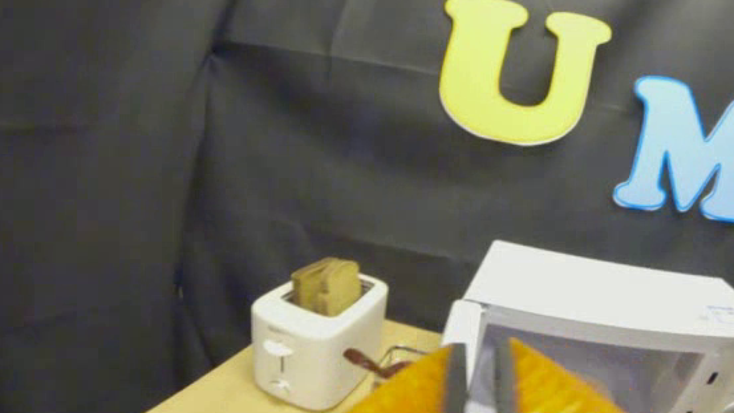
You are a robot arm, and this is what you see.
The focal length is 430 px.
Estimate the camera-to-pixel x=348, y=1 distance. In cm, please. 83.9
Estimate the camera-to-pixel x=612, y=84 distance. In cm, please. 74.9
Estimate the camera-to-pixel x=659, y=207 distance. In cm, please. 75.2
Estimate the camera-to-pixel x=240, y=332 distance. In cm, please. 100.7
